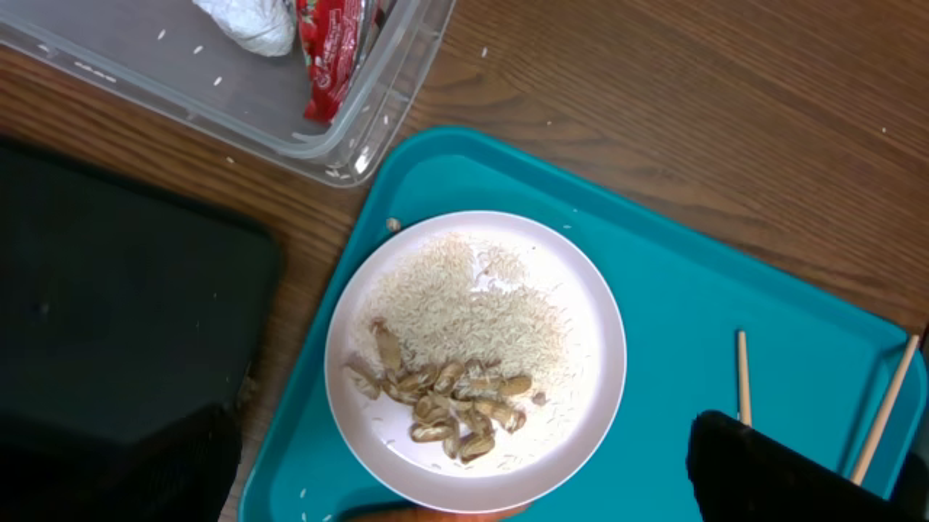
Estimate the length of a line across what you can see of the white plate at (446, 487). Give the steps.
True size ≈ 18.7 cm
Edges: (325, 362), (624, 362)
Apparent size = 624 − 325 = 299 px
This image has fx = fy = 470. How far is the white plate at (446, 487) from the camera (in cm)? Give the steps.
Depth = focal length × true size / apparent size = 470 × 18.7 / 299 = 29.4 cm
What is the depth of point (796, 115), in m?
0.34
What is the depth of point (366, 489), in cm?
30.0
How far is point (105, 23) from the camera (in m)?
0.28
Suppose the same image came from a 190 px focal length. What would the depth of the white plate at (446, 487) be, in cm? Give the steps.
Depth = focal length × true size / apparent size = 190 × 18.7 / 299 = 11.9 cm
